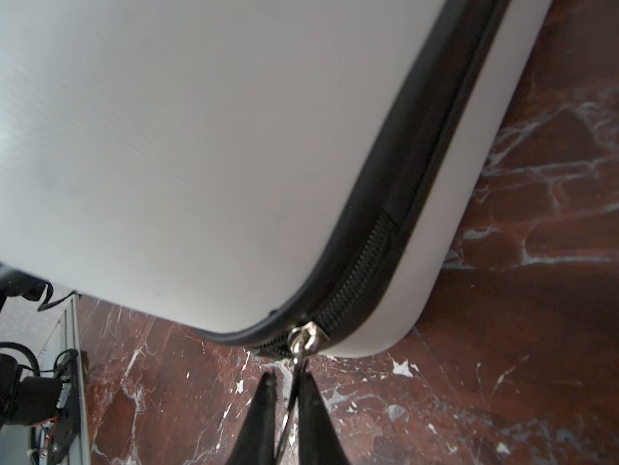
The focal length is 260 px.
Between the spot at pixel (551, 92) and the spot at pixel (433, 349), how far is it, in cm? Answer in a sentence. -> The Euclidean distance from the spot at pixel (433, 349) to the spot at pixel (551, 92) measures 17.5 centimetres.
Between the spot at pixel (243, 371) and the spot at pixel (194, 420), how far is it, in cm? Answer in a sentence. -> The Euclidean distance from the spot at pixel (194, 420) to the spot at pixel (243, 371) measures 7.3 centimetres.
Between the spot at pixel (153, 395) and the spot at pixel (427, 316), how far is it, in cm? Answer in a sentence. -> The Euclidean distance from the spot at pixel (427, 316) to the spot at pixel (153, 395) measures 31.3 centimetres.
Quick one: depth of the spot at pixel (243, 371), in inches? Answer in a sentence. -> The spot at pixel (243, 371) is at a depth of 9.2 inches.
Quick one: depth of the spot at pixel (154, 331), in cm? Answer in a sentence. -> The spot at pixel (154, 331) appears at a camera distance of 34.2 centimetres.
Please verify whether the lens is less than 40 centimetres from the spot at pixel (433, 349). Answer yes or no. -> Yes.
